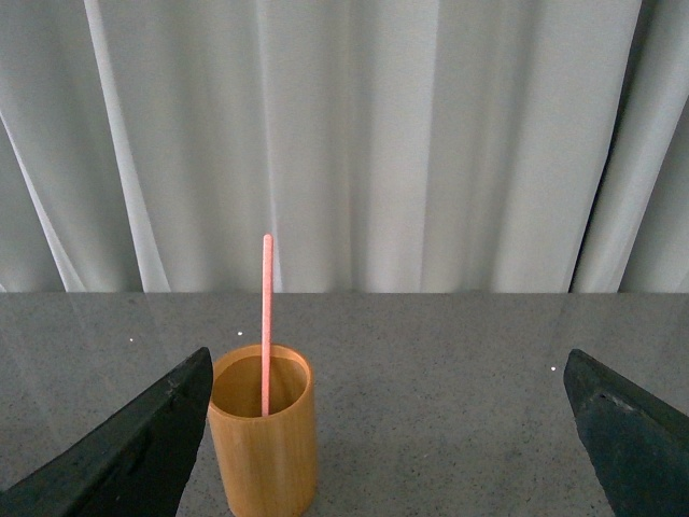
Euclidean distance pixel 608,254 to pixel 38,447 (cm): 75.1
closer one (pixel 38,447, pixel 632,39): pixel 38,447
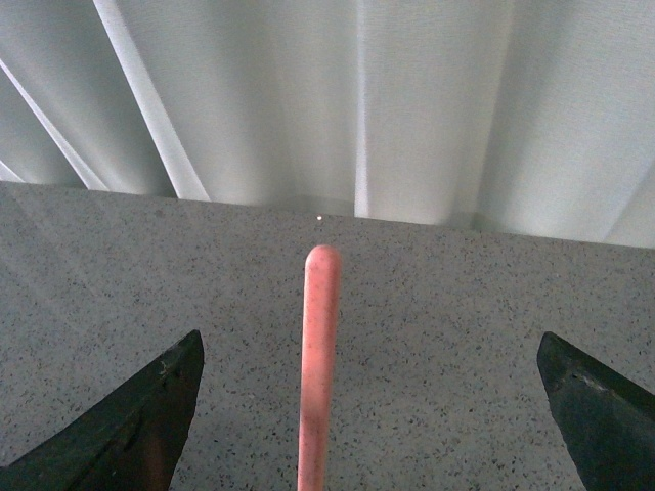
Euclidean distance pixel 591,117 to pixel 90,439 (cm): 33.4
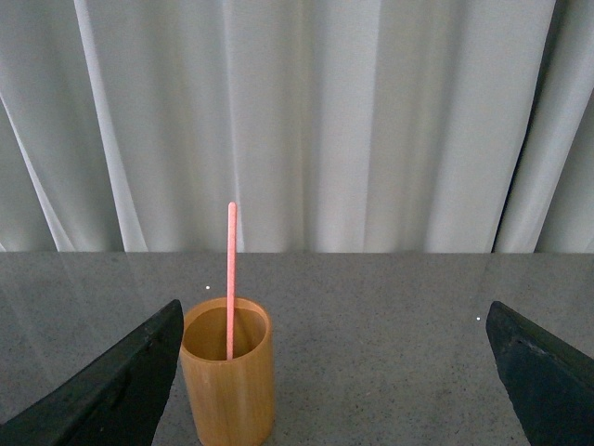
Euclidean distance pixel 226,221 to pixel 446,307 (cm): 39.3
